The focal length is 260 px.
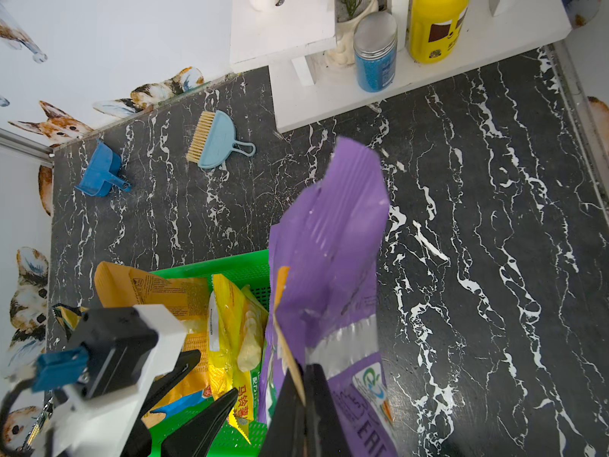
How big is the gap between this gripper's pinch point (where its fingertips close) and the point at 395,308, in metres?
0.343

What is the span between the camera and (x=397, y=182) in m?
0.430

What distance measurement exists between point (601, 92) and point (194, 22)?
2.157 feet

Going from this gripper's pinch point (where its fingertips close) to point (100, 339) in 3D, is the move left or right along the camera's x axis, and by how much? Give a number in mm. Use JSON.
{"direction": "left", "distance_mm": 126}

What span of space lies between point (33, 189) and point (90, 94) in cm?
34.2

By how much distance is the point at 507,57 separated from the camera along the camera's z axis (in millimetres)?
415

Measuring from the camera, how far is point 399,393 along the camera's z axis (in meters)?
0.380

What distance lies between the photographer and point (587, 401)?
319 mm

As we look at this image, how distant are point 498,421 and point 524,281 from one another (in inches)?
7.10

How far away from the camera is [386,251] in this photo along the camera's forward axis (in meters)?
0.417

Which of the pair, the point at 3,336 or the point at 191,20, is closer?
the point at 191,20

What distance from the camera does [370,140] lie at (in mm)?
456

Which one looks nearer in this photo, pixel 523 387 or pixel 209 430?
pixel 209 430

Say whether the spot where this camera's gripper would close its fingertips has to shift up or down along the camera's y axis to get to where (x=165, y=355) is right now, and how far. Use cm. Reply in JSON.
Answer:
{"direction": "down", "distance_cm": 3.7}

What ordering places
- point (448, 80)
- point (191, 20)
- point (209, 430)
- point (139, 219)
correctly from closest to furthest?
point (209, 430) → point (448, 80) → point (191, 20) → point (139, 219)

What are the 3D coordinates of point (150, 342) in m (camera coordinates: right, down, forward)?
(-0.106, 0.073, 0.175)

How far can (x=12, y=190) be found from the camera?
678mm

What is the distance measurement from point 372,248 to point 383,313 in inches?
12.82

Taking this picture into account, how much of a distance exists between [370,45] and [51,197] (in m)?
0.931

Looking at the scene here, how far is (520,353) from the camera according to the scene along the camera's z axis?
0.345 meters

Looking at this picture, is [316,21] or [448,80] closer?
[316,21]

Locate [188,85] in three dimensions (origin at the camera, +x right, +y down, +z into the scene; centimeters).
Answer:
(-28.1, -32.3, 62.8)

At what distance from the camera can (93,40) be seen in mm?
494

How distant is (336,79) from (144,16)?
36.3cm

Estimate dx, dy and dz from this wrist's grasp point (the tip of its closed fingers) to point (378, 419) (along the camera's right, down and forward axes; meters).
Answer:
(0.028, 0.018, 0.005)

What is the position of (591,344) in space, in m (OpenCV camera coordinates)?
(0.369, 0.139, 0.325)

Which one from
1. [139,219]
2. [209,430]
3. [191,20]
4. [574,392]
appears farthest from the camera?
[139,219]
